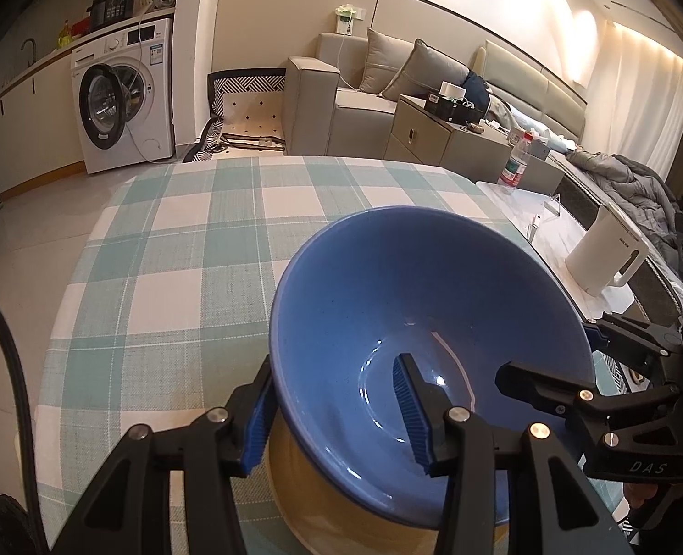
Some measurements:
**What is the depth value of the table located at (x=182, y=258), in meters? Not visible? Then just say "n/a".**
0.267

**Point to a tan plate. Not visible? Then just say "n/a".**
(x=324, y=519)

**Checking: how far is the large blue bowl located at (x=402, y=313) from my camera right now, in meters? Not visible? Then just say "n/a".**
0.182

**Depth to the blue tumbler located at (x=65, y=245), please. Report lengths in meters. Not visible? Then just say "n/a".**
n/a

